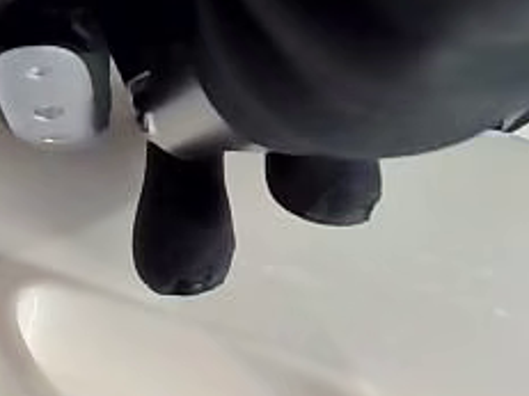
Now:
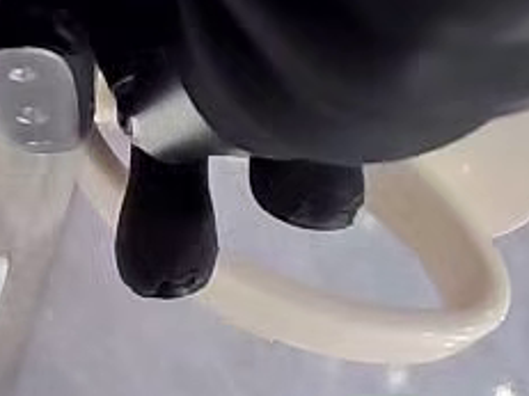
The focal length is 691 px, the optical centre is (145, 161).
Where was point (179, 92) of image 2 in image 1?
on the gripper
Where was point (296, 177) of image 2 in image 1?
on the gripper
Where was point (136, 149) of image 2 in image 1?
on the gripper
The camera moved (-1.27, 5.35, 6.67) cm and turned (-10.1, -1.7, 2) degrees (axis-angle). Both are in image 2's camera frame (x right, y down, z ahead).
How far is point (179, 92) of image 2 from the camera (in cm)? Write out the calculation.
In image 1: it moves with the camera, so can't triangulate
Depth by eye ≈ 9.7 cm
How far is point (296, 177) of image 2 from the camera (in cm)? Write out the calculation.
In image 1: it moves with the camera, so can't triangulate
Depth by eye ≈ 10.8 cm
